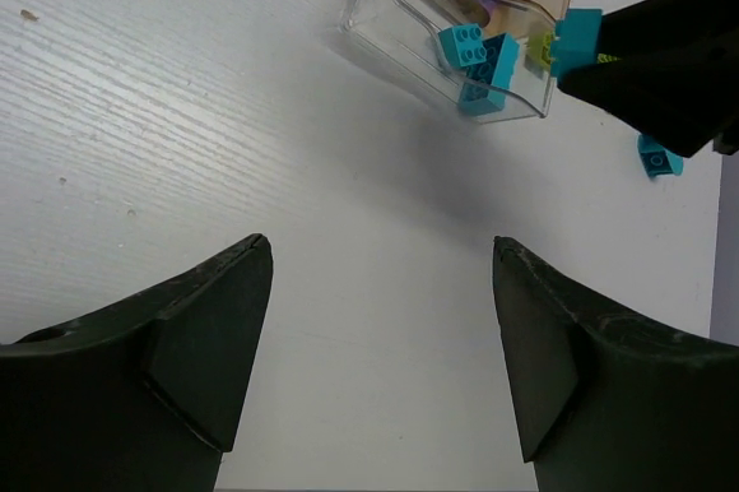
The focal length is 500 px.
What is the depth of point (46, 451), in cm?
5.9
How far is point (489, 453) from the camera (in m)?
0.419
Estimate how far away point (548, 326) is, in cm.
9.3
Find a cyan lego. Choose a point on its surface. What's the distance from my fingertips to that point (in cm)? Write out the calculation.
Where the fingertips would meet: at (380, 247), depth ≈ 14.9 cm
Cyan lego: at (463, 45), depth ≈ 39.2 cm
Forward = object depth - fingertip depth = 39.2 - 14.9 = 24.3 cm
Right of the fingertips ≈ 5.6 cm
Down from the fingertips ≈ -13.1 cm
Total distance = √(forward² + right² + down²) = √(24.3² + 5.6² + (-13.1)²) = 28.2 cm
